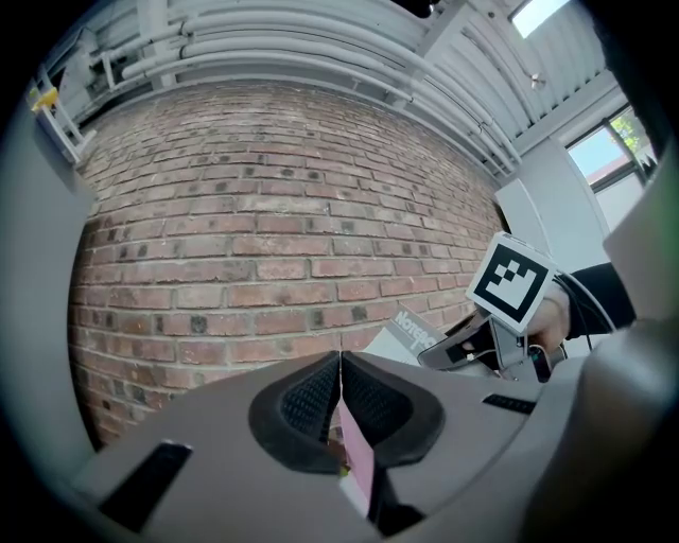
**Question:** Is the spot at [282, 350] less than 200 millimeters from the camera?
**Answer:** No

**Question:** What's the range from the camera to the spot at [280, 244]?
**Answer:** Roughly 36 centimeters

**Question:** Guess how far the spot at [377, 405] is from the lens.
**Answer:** Roughly 7 centimeters

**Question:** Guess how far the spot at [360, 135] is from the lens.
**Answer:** Roughly 60 centimeters

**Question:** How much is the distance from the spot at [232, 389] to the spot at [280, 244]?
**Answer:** Roughly 34 centimeters

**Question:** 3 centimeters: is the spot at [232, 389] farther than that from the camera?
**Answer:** Yes

